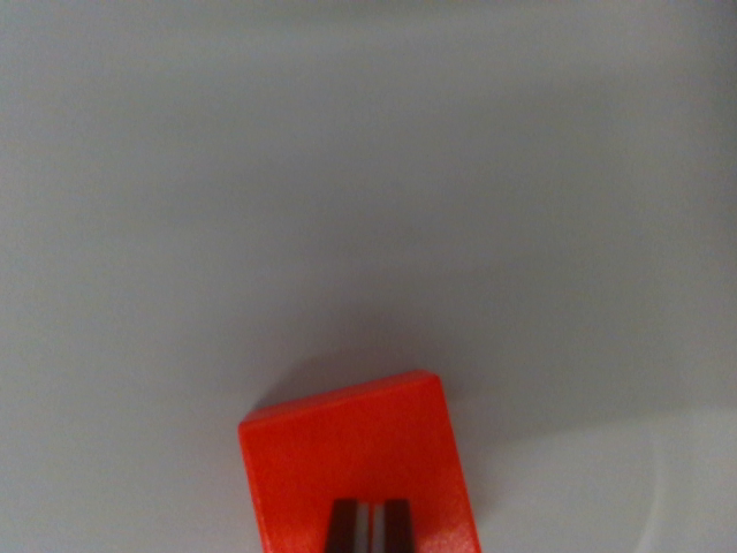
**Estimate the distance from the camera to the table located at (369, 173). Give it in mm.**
170 mm

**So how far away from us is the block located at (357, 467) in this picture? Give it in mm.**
146 mm

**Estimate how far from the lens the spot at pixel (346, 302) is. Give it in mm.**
168 mm

